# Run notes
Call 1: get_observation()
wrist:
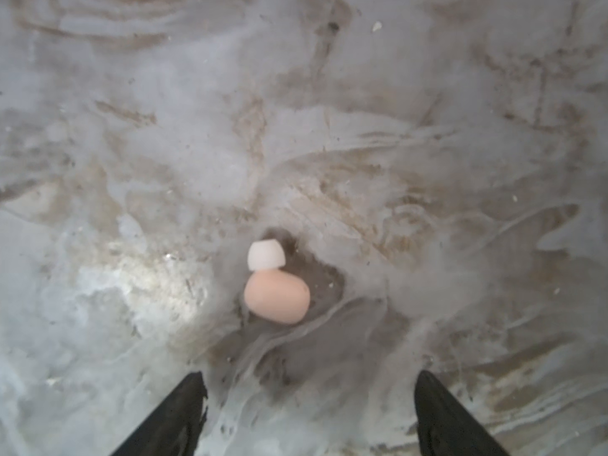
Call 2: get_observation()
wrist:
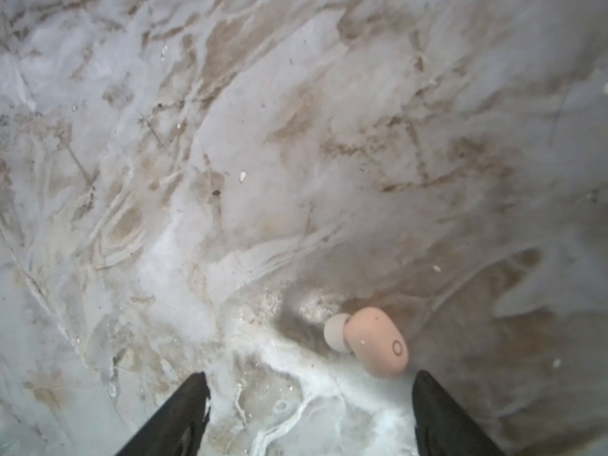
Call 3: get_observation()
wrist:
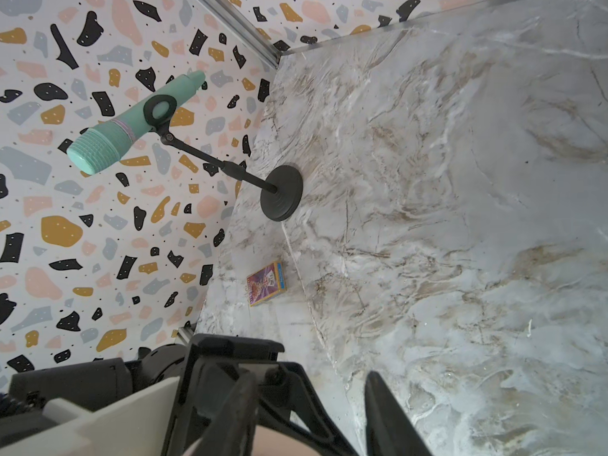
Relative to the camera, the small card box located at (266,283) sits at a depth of 0.557 m.
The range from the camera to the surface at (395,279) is 0.410 m.
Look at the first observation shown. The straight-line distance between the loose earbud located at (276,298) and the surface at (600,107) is 0.136 m.
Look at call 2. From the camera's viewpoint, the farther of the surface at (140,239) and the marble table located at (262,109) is the surface at (140,239).
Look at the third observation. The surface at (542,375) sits 0.288 m from the camera.
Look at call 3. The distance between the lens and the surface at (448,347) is 0.349 m.
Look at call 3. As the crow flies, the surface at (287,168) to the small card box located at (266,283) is 0.229 m.
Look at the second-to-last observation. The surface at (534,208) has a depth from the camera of 0.076 m.
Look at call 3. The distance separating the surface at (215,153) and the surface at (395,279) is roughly 0.548 m.
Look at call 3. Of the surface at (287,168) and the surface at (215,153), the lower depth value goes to the surface at (287,168).
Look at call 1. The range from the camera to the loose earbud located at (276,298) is 0.100 m.
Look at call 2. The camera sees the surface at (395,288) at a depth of 0.094 m.
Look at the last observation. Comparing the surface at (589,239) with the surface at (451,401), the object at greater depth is the surface at (451,401).
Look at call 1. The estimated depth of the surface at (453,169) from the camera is 0.100 m.
